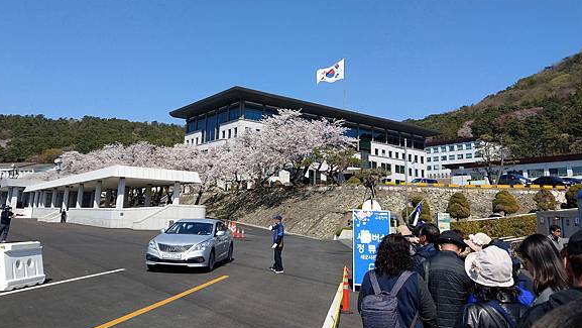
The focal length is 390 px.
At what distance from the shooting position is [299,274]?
42.8 feet

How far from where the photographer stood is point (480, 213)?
141 feet

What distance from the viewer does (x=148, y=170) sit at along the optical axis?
3639 cm

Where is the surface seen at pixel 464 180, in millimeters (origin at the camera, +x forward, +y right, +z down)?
(67172, 30006, 2785)

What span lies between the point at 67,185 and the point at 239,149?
22552 mm

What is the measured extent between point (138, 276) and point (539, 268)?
10813mm

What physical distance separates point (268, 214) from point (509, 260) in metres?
43.4

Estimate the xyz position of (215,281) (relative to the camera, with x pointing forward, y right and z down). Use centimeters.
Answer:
(1102, -215, 332)

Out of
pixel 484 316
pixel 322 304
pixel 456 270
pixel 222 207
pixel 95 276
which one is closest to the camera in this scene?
pixel 484 316

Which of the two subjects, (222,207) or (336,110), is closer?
(222,207)

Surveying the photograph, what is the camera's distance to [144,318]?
6.96 meters

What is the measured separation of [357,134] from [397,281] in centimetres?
7225

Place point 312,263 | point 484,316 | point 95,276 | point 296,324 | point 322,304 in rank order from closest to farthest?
point 484,316 < point 296,324 < point 322,304 < point 95,276 < point 312,263

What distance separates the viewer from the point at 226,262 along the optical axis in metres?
15.0

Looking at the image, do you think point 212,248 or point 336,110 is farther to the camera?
point 336,110

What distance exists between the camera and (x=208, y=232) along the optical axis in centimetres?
1337

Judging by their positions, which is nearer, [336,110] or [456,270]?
[456,270]

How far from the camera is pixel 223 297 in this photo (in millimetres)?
8955

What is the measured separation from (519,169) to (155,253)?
69.0 metres

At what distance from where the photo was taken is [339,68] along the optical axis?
194 feet

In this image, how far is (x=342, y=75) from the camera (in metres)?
58.5

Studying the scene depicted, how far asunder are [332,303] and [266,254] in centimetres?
982

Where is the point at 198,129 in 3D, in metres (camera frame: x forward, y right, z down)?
(72.72, -17.41, -6.44)
